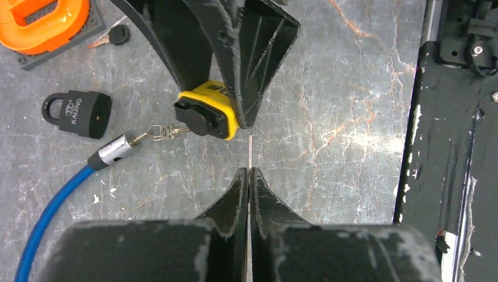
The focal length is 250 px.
Planning a pinch grasp: is the padlock narrower than the 7.8 centimetres finger gap? Return a boolean.
true
The padlock, length end to end?
9 centimetres
How far away from the viewer does the padlock sit?
30 centimetres
depth of the small key at (x=118, y=36)
33 centimetres
